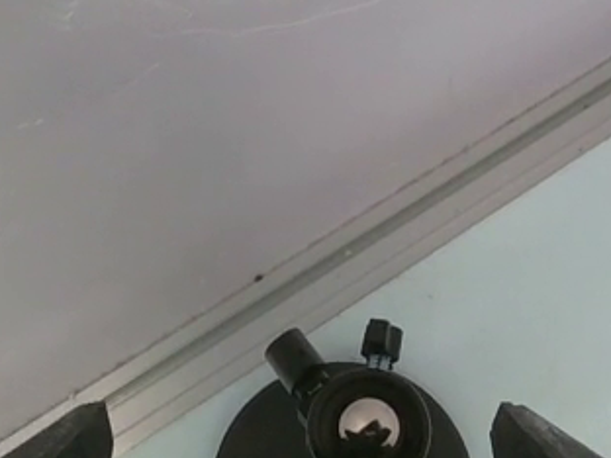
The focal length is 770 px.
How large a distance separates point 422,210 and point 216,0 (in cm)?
20.7

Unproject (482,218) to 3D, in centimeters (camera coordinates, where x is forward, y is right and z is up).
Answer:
(38.2, 8.8, 0.5)

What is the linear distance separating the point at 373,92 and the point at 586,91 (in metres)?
0.180

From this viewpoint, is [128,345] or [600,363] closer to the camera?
[600,363]

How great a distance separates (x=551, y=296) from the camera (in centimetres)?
36.3

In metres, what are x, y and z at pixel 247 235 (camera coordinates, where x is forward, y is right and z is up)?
(0.364, -0.027, -0.004)

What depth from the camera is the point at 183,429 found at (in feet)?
1.095

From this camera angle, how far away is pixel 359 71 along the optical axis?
12.13 inches

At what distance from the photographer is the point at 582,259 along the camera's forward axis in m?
0.371

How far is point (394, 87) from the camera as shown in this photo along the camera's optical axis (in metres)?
0.336

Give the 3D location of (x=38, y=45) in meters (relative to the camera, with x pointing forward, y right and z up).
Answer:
(0.205, -0.069, 0.047)

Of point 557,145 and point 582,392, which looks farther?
point 557,145

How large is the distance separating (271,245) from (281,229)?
1.3cm

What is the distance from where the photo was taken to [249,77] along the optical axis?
269 millimetres

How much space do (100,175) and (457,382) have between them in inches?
7.20

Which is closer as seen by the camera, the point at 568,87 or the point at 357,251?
the point at 357,251

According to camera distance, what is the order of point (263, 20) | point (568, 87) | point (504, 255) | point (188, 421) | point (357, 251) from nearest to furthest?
point (263, 20) → point (188, 421) → point (504, 255) → point (357, 251) → point (568, 87)

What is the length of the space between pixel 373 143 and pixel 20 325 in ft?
0.580

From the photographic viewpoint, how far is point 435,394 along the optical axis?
0.341 m

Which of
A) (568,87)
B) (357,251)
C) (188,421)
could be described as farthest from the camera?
(568,87)

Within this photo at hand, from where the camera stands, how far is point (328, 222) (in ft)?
1.337

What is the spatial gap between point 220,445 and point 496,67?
0.733 feet

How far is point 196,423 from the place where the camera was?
33.4cm
